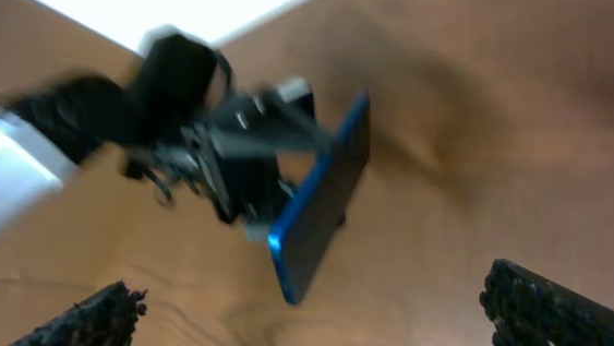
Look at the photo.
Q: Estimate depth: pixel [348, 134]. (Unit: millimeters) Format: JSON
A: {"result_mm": 249}
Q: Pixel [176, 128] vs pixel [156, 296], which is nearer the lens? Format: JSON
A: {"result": "pixel [176, 128]"}
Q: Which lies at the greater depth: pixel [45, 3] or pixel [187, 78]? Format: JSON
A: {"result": "pixel [45, 3]"}
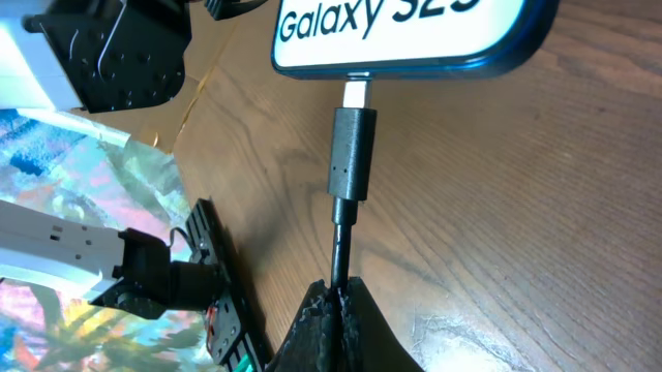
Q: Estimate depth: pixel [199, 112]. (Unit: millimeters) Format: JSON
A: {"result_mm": 824}
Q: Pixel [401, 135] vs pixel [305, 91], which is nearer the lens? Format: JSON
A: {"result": "pixel [401, 135]"}
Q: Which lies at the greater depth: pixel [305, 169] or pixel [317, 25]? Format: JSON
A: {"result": "pixel [305, 169]"}
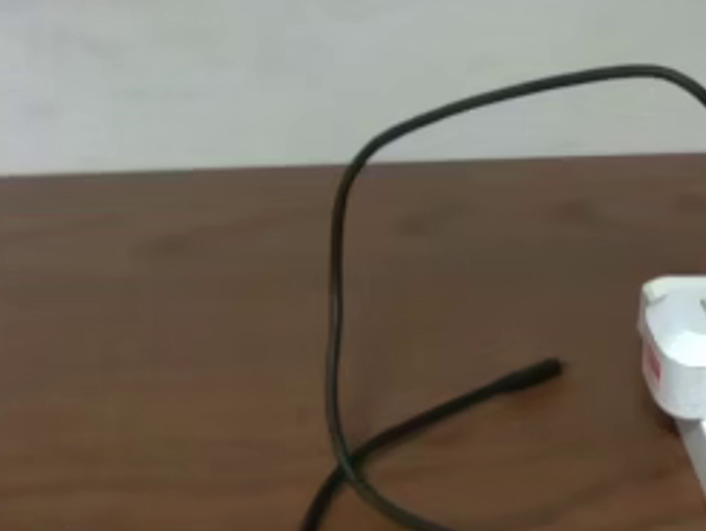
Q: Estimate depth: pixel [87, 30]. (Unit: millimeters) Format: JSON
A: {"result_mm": 574}
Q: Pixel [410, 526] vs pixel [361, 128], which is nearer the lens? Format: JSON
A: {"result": "pixel [410, 526]"}
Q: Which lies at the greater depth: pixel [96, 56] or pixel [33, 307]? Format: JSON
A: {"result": "pixel [96, 56]"}
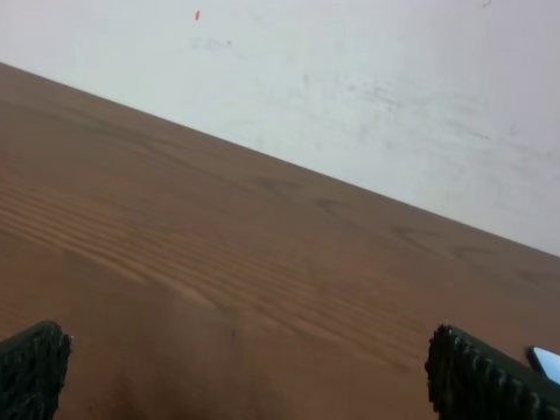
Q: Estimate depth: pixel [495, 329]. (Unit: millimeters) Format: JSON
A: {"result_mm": 426}
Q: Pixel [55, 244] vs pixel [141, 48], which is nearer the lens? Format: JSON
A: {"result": "pixel [55, 244]"}
